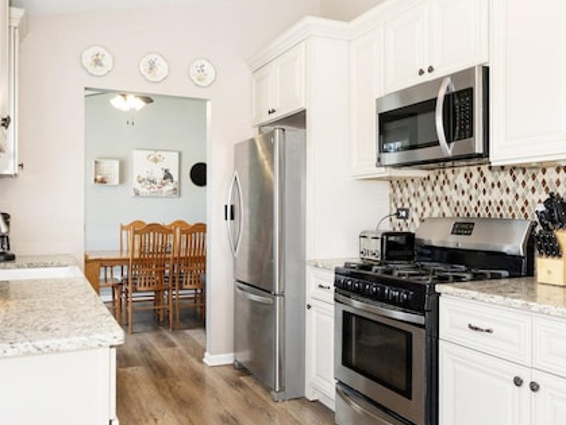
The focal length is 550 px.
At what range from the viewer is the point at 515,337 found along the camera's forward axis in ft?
6.55

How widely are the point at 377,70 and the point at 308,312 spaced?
59.8 inches

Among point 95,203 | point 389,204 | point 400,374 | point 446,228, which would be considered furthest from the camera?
point 95,203

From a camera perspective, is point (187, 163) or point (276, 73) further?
point (187, 163)

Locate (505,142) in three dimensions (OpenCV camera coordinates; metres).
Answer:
(0.94, -0.30, 2.37)

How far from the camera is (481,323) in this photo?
2.13m

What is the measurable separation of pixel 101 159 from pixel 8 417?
567 cm

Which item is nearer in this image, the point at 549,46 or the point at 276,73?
the point at 549,46

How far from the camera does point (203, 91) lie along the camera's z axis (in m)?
4.22

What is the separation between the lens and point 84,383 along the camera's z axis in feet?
4.40

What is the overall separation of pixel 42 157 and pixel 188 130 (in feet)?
11.1

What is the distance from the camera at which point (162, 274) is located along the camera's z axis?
17.8 feet

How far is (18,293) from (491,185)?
2.26 meters

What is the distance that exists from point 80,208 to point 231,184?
3.59 ft

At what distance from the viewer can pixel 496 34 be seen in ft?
7.84

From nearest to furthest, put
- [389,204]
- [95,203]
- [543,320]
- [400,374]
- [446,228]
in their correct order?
[543,320], [400,374], [446,228], [389,204], [95,203]

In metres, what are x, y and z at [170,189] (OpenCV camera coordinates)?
(-1.41, -0.29, 6.93)

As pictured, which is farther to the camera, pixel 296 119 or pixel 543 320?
pixel 296 119

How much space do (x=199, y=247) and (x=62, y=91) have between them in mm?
2240

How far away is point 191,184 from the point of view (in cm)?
704

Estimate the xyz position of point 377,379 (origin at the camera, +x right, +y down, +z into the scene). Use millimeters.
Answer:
(450, 799, 2685)

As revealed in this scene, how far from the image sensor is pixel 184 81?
415 cm

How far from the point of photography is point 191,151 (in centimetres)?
703
